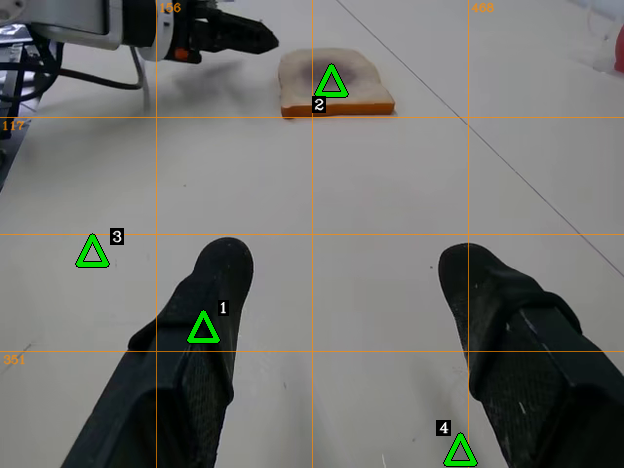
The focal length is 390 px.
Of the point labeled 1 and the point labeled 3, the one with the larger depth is the point labeled 3.
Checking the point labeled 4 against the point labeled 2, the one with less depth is the point labeled 4.
